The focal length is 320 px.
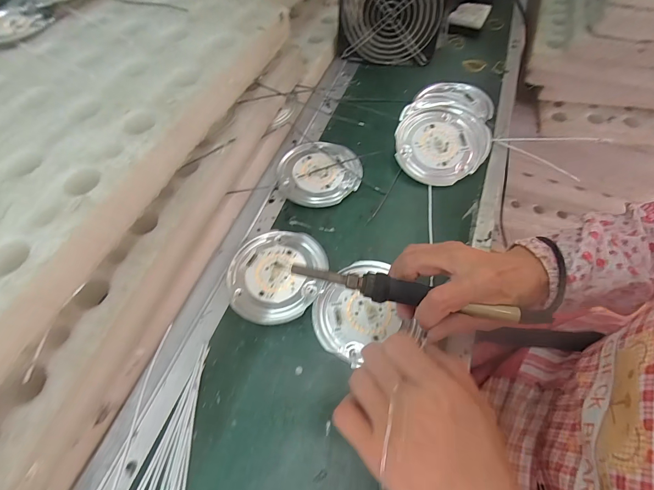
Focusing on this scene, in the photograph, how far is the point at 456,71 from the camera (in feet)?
1.650

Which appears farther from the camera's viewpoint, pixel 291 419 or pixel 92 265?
pixel 291 419

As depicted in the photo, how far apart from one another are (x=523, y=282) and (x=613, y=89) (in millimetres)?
578

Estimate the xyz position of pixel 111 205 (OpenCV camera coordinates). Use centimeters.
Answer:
(-15.8, -2.9, 23.7)

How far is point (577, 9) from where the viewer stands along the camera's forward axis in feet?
1.880

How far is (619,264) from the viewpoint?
0.861ft

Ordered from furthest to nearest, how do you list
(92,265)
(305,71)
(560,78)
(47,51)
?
(560,78)
(305,71)
(47,51)
(92,265)

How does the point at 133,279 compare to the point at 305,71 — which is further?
the point at 305,71

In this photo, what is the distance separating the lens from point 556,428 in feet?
0.877

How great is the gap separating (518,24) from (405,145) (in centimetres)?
40.9

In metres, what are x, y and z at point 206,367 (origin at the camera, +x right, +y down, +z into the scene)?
(-0.112, 0.114, 0.302)

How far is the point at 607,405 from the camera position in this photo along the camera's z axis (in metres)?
0.223

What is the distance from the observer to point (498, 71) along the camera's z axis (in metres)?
0.501

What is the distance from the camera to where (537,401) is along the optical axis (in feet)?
1.043

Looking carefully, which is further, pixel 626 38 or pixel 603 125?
pixel 603 125

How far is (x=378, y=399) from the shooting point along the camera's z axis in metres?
0.205

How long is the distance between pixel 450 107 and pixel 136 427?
0.496 m

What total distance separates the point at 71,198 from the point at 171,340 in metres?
0.153

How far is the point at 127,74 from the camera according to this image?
0.321 meters

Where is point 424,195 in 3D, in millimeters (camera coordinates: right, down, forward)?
(118, -60, 392)

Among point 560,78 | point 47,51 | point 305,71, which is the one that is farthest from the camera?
point 560,78

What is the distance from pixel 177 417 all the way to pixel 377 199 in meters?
0.303
